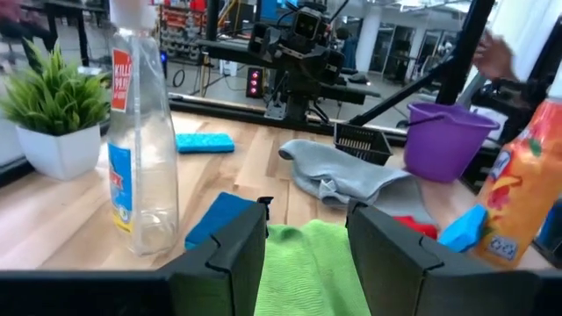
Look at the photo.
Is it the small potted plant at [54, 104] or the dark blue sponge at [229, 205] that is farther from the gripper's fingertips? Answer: small potted plant
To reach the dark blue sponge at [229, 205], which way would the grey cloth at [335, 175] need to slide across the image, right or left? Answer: left
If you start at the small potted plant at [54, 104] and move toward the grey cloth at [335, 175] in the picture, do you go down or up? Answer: down
